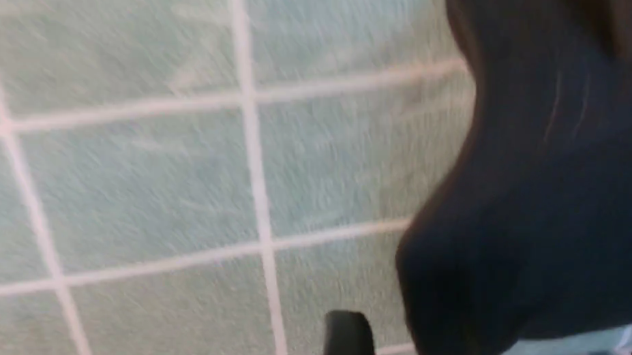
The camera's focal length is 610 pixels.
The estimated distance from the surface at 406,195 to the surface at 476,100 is 1.0 in.
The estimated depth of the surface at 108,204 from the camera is 5.1 in.
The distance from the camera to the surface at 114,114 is 4.8 in.
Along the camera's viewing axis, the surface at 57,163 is 4.9 in out.
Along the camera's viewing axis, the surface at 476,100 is 5.3 in out.
